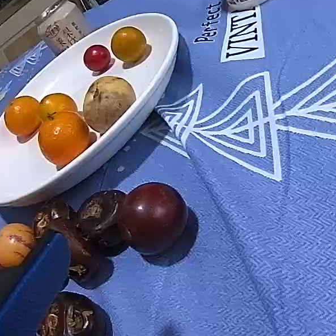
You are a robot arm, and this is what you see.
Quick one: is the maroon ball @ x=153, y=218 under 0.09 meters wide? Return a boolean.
true
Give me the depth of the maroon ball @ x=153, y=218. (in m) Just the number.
0.172
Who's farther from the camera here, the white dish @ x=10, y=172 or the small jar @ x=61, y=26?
small jar
